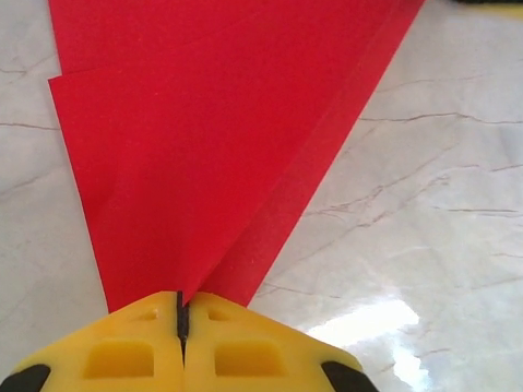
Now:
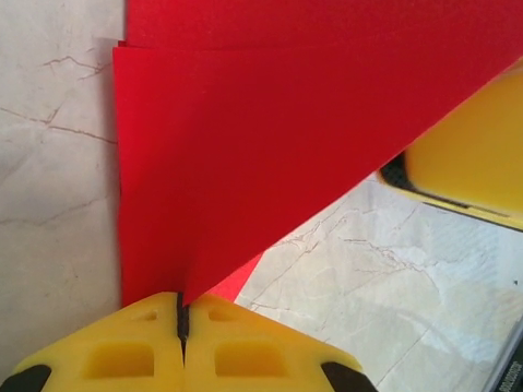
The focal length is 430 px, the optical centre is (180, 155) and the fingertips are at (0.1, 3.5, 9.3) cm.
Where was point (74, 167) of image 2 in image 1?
[13, 153]
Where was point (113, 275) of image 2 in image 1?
[65, 242]
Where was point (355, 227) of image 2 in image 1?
[475, 191]
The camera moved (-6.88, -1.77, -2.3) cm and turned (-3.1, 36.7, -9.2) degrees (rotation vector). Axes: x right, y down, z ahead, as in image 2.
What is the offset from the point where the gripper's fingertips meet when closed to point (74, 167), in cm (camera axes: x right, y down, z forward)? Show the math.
Same point in image 1: (13, 153)
Lens distortion: small
Corrected for the turn = (13, 153) rotated by (3.1, -36.7, 9.2) degrees = (-498, 37)
Parallax in x = -498 - 74 = -572 px
Pixels from centre = -498 - 180 = -678 px
Depth = (focal length × move right - pixels from centre × move ahead) / parallax = (430 × (-6.88) - (-678) × (-2.3)) / (-572) = (-2958.4 - 1559.4) / (-572) = -4517.8 / (-572) = 7.9 cm
Right of the camera = (x - centre x) × depth / focal length = (74 - 180) × 7.9 / 430 = -1.9 cm
Down from the camera = (y - centre y) × depth / focal length = (167 - 155) × 7.9 / 430 = 0.2 cm
Offset = (right, down, depth) - fingertips = (-1.9, 0.2, 7.9) - (0.1, 3.5, 9.3) = (-2.0, -3.3, -1.4) cm
If I closed now, would that point be between the fingertips? no
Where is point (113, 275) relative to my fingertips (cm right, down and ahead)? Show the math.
Same point in image 1: (65, 242)
Lens distortion: small
Corrected for the turn = (65, 242) rotated by (3.1, -36.7, 9.2) degrees = (-380, 198)
Parallax in x = -380 - 113 = -493 px
Pixels from centre = -380 - 180 = -560 px
Depth = (focal length × move right - pixels from centre × move ahead) / parallax = (430 × (-6.88) - (-560) × (-2.3)) / (-493) = (-2958.4 - 1288) / (-493) = -4246.4 / (-493) = 8.6 cm
Right of the camera = (x - centre x) × depth / focal length = (113 - 180) × 8.6 / 430 = -1.3 cm
Down from the camera = (y - centre y) × depth / focal length = (275 - 155) × 8.6 / 430 = 2.4 cm
Offset = (right, down, depth) - fingertips = (-1.3, 2.4, 8.6) - (0.1, 3.5, 9.3) = (-1.4, -1.1, -0.7) cm
If I closed now, would that point be between the fingertips? maybe
